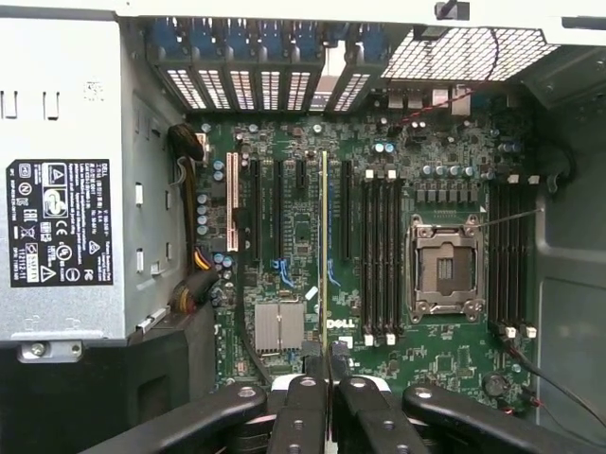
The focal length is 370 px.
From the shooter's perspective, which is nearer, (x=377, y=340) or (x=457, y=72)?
(x=457, y=72)

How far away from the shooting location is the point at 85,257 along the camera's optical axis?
189mm

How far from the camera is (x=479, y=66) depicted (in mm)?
286

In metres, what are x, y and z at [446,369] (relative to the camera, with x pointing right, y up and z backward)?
(0.140, -0.133, -0.358)

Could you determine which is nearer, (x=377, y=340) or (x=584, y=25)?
(x=584, y=25)

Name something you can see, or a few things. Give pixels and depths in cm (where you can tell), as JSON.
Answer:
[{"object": "open processor socket", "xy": [445, 270], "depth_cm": 35.3}, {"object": "ram", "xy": [324, 247]}]

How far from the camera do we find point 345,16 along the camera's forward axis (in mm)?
191

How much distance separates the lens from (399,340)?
1.118 feet

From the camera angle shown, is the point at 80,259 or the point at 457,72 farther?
the point at 457,72

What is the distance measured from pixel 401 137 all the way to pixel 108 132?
0.252 m

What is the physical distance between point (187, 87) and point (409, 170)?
0.679 feet

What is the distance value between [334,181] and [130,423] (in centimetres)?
24.3

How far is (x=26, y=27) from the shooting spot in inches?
7.19

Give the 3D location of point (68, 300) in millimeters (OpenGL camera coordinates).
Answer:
(-119, -35, -189)

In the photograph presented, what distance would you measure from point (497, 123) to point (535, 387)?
10.23 inches

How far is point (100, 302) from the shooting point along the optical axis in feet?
0.623

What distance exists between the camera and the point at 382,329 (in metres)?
0.346

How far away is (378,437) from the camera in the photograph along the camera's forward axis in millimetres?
79
